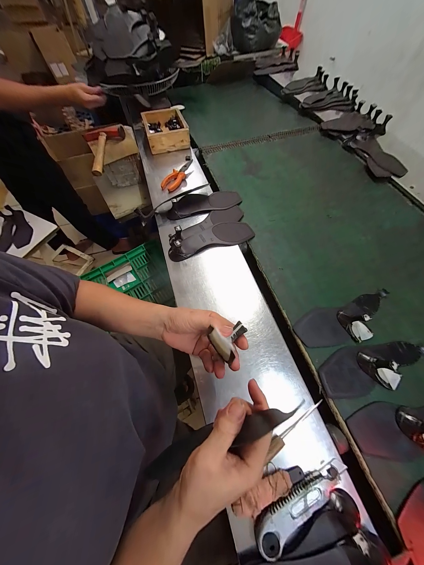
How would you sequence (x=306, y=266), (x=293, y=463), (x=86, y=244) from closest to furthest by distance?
(x=293, y=463)
(x=306, y=266)
(x=86, y=244)

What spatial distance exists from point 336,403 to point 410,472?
0.439 feet

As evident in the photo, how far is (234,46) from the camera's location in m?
1.170

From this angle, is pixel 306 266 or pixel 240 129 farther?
pixel 240 129

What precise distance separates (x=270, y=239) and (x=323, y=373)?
0.353 metres

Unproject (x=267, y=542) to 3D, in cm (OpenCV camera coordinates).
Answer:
(7.5, 35.0, 24.5)

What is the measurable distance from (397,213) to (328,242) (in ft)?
0.942

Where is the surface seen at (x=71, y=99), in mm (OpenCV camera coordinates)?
(-556, -727, 724)

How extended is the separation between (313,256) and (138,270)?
0.615m

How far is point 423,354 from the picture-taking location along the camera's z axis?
0.389 m

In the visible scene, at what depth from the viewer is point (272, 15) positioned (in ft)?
3.706

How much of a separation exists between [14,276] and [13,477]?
17.6 cm

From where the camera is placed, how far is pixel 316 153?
2.392 feet

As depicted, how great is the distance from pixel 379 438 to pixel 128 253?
0.873 metres

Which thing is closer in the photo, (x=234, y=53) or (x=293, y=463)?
(x=293, y=463)

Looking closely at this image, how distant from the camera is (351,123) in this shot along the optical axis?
0.813 metres

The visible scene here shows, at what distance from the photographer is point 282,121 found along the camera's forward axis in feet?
3.044

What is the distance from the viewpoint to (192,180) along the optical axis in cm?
63.8

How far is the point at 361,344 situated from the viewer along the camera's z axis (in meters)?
0.395

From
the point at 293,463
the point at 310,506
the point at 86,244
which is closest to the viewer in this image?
the point at 310,506

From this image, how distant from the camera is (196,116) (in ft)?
3.327

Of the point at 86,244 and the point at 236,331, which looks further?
the point at 86,244

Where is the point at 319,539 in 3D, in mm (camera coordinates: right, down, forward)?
(148, 355, 252)
